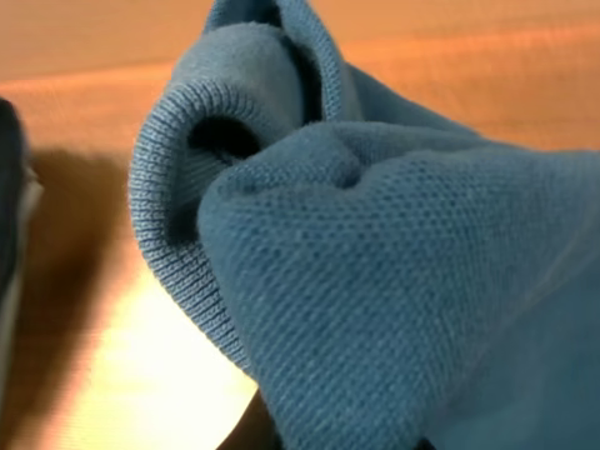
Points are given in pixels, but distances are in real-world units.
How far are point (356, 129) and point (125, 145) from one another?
32.7 centimetres

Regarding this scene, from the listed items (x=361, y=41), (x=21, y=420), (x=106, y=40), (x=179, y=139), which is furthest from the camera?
(x=106, y=40)

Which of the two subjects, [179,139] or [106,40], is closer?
[179,139]

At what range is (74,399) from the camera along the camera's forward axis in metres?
0.287

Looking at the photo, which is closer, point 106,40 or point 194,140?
point 194,140

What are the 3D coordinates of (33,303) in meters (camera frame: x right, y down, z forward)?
(-0.205, 0.060, 0.327)

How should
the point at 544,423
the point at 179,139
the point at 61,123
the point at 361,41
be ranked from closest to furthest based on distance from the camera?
the point at 179,139, the point at 544,423, the point at 361,41, the point at 61,123

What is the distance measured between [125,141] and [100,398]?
0.210 metres

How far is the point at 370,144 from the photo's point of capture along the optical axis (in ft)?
0.290

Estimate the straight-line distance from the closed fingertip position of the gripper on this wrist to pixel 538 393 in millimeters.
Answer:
175

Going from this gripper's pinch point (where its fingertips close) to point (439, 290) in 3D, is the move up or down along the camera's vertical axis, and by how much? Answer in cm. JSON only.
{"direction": "up", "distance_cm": 2.3}

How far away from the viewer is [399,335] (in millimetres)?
65

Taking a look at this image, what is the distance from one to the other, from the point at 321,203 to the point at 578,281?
0.223m

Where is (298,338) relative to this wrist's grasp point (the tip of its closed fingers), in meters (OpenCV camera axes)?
(-0.007, -0.016, -0.030)

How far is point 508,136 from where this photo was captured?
27.3cm

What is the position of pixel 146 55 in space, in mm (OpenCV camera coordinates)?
(-140, -156, 383)

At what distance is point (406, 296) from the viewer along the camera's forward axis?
6.6 centimetres

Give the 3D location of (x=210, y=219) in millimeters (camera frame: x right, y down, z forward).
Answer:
(-15, -1, 72)

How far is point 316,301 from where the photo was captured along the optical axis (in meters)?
0.064

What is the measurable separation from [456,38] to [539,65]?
0.067 meters

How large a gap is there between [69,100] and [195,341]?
28.4 cm

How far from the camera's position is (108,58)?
1.283 feet

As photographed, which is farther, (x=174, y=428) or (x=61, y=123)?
(x=61, y=123)

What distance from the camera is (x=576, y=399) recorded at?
0.671 ft

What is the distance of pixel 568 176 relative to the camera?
103mm

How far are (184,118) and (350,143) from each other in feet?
0.112

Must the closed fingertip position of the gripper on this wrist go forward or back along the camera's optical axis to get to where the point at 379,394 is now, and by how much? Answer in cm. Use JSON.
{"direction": "back", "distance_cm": 3.3}
